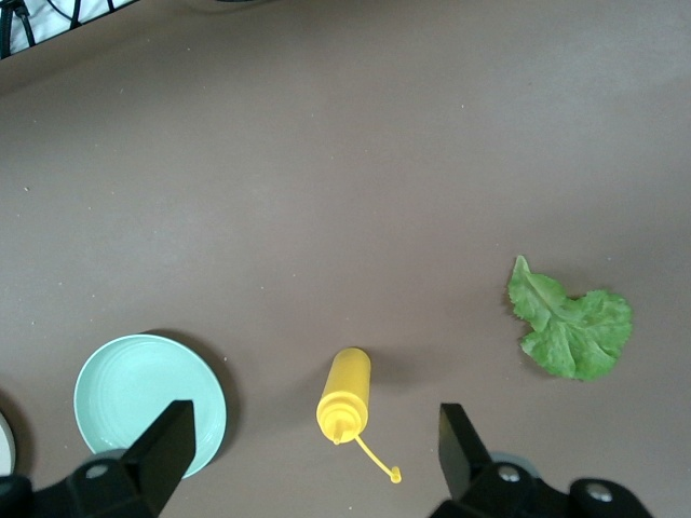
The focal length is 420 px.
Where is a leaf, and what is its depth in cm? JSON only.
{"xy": [579, 337], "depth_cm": 48.4}
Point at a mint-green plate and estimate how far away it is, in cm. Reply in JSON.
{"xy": [127, 382], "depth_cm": 53.9}
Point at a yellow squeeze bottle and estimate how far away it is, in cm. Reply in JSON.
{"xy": [341, 409], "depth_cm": 37.3}
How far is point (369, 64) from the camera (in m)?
0.474
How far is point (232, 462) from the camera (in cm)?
54.9
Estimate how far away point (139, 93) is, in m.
0.500
